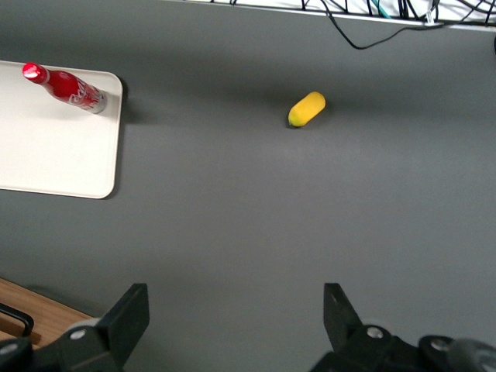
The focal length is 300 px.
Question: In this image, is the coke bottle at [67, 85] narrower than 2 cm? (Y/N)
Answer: N

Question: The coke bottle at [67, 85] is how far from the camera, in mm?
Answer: 506 mm

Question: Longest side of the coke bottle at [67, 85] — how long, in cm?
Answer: 17.2 cm

